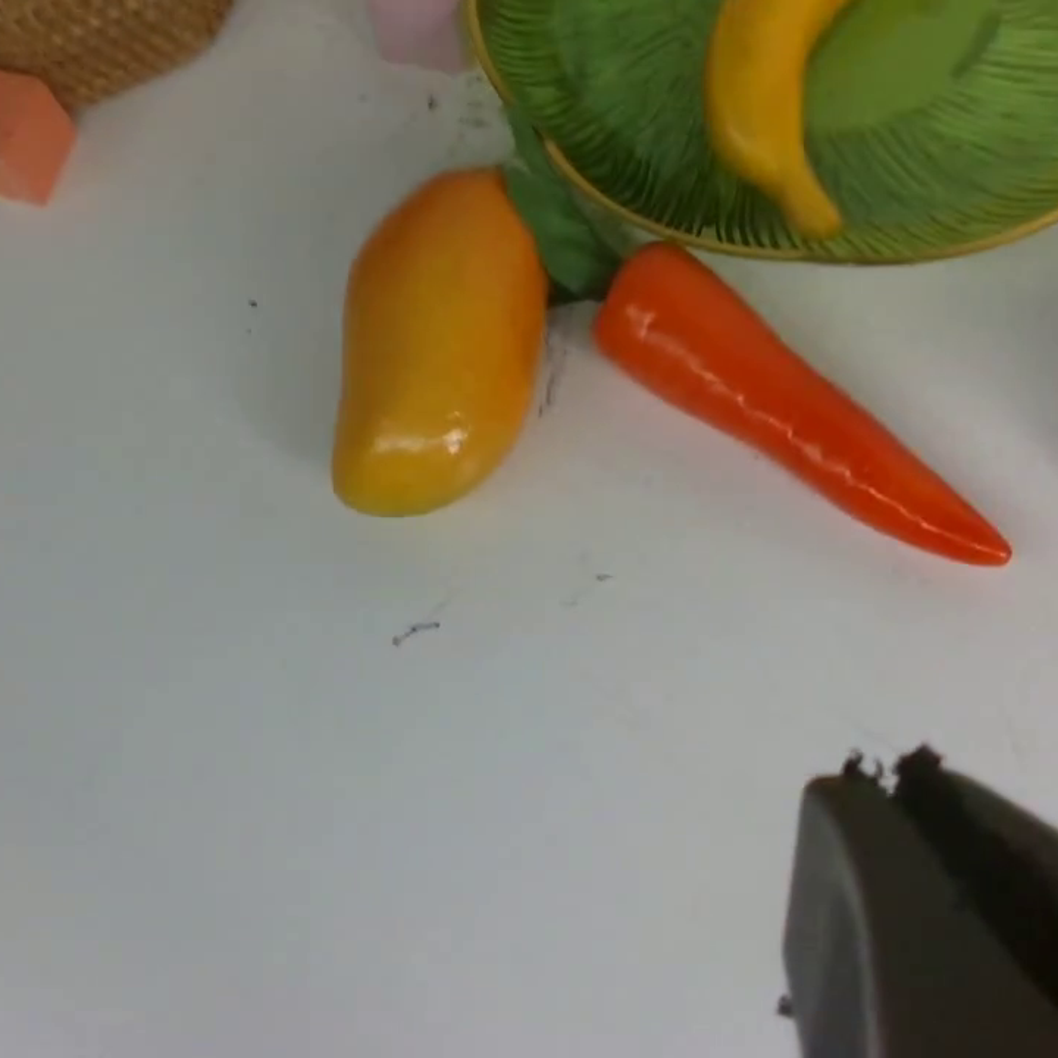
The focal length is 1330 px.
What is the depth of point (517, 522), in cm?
44.2
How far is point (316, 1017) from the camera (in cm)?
41.3
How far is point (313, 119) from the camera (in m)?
0.50
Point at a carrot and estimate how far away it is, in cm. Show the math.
Location: (682, 335)
Opposite edges: (615, 278), (972, 564)
Span in pixels = √((972 − 615)² + (564 − 278)²) = 457 px
Physical span ≈ 13.6 cm
Distance = focal length × physical span ÷ span in pixels = 1330 × 13.6 ÷ 457 = 39.6 cm
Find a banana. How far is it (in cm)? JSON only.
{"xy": [754, 105], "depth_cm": 40.4}
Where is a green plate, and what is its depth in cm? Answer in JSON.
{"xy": [989, 105], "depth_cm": 44.0}
